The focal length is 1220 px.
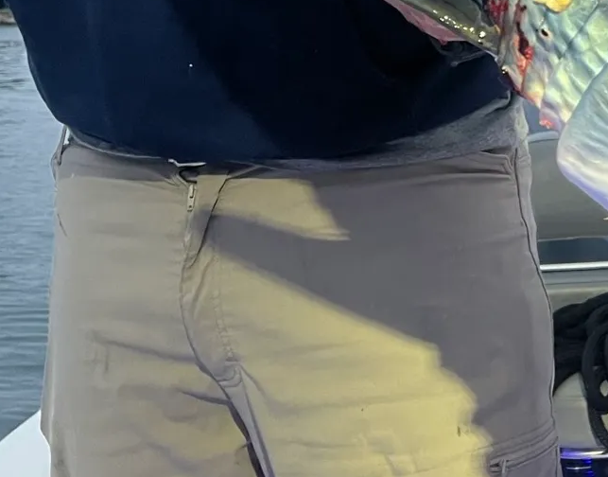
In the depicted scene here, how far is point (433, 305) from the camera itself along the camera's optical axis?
164cm

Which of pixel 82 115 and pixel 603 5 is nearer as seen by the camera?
pixel 603 5

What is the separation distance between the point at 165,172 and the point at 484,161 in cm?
44

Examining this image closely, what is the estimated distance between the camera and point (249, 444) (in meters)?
1.79

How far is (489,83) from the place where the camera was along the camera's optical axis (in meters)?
1.69

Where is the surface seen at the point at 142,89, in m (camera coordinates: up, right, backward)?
(0.20, -0.21, -1.64)

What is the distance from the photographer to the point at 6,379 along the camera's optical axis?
9.44 metres

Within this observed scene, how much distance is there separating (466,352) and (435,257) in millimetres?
136

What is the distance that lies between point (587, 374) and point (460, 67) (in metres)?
1.28

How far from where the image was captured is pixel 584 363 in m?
2.73

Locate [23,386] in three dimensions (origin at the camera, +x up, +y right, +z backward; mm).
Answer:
(-1087, -2047, -9301)

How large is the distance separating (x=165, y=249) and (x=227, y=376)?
0.19 meters

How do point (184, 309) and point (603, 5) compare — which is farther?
point (184, 309)

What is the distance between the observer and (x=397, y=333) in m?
1.64

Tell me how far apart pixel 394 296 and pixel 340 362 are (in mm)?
113

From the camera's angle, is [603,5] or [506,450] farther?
[506,450]

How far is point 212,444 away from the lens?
69.6 inches

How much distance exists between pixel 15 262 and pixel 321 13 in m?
11.8

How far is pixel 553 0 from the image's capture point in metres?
0.99

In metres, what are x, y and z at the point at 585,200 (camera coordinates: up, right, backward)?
(0.12, 0.86, -3.68)

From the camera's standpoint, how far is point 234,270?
1.67 metres
